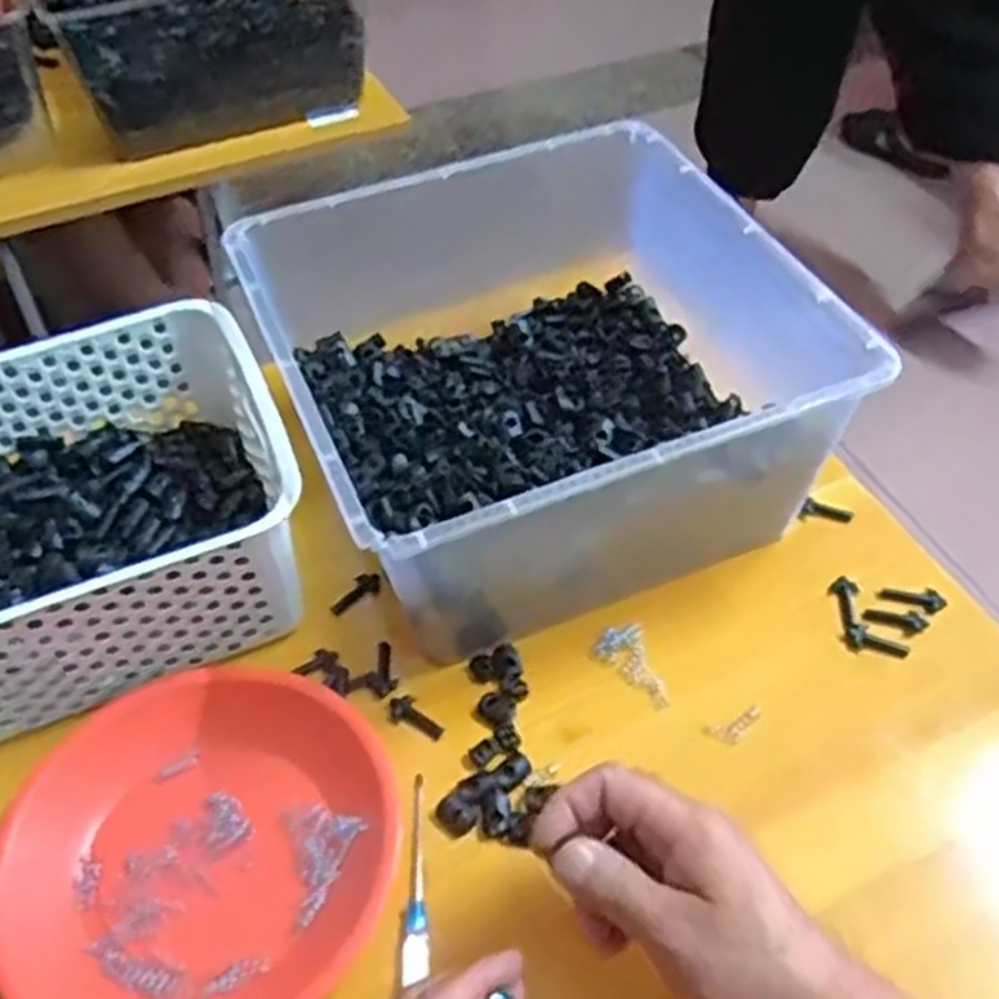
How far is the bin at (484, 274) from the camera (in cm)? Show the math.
Opposite edges: (347, 532), (879, 332)
Physical span ≈ 35.7 cm
Span in pixels = √((879 - 347)² + (532 - 332)²) = 568 px
Focal length ≈ 1000 px
Depth = focal length · physical span / span in pixels = 1000 · 35.7 / 568 = 62.9 cm
